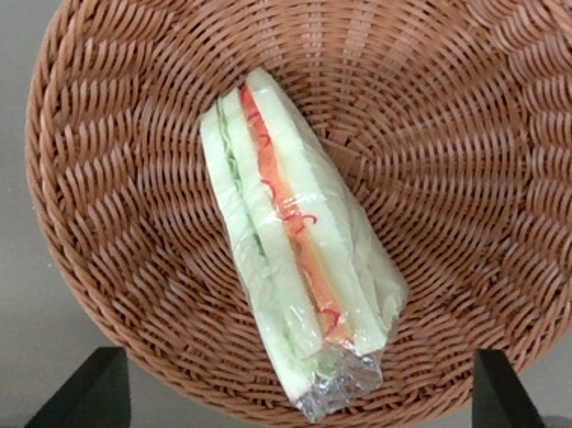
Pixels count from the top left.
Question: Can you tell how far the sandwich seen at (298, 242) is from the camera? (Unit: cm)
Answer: 25.3 cm

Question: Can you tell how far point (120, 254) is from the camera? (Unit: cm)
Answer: 33.9 cm

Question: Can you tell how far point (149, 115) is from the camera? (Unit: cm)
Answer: 32.8 cm

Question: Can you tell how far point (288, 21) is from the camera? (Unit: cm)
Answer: 29.8 cm

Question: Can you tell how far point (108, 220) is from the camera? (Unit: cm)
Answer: 33.4 cm

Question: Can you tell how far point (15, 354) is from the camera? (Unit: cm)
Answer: 41.9 cm

